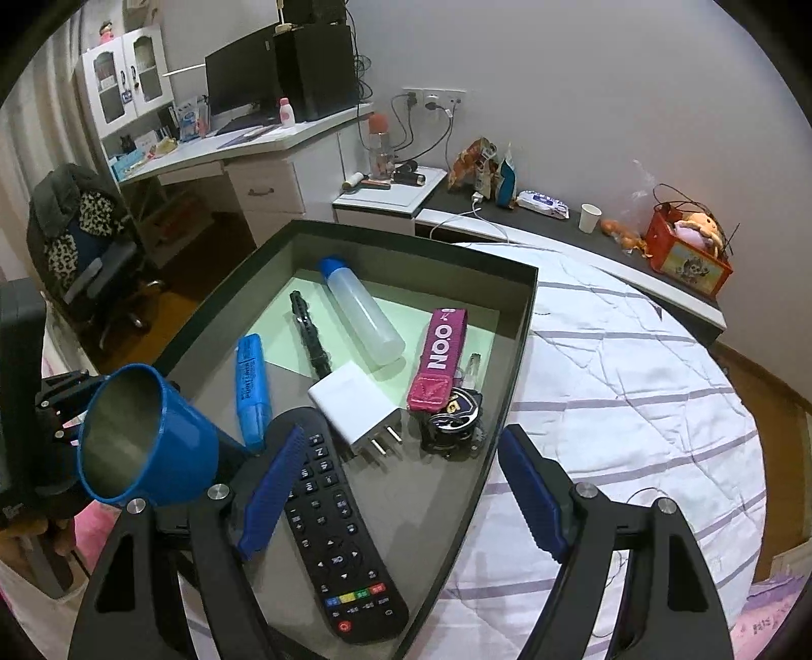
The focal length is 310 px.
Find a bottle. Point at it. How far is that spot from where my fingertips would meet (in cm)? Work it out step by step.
Where the fingertips would meet: pixel (402, 434), depth ≈ 12.9 cm
Bottle: pixel (370, 324), depth ≈ 23.5 cm
Ahead = object depth - fingertip depth = 23.5 - 12.9 = 10.6 cm
Right of the fingertips ≈ -2.3 cm
Down from the fingertips ≈ -5.4 cm
Total distance = √(ahead² + right² + down²) = √(10.6² + (-2.3)² + (-5.4)²) = 12.1 cm
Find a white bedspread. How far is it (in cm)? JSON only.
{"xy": [618, 395], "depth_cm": 21.1}
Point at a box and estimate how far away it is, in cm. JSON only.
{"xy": [418, 500], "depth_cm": 17.7}
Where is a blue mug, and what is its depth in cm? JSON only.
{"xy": [145, 443], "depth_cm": 11.6}
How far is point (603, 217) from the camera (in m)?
0.924
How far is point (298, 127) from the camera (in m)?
0.771
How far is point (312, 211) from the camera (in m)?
0.941
